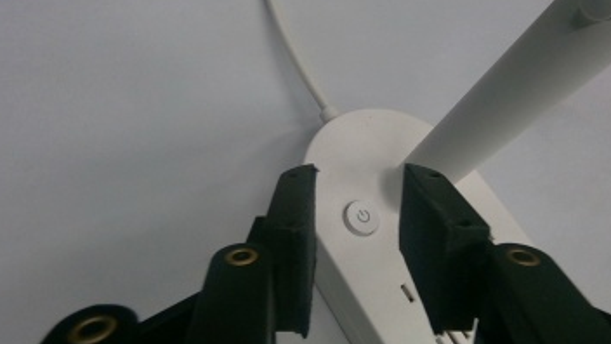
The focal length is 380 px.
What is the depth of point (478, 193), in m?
0.191
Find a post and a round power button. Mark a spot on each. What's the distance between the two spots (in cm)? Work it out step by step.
Post: pixel (530, 68), depth ≈ 10.1 cm
Round power button: pixel (360, 218), depth ≈ 16.1 cm
Difference in the image plane ≈ 6.3 cm
Depth difference = 16.1 - 10.1 = 6.0 cm
Distance = √(difference in the image plane² + depth difference²) = √(6.3² + 6.0²) = 8.7 cm
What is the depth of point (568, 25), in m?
0.090
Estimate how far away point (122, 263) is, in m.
0.155
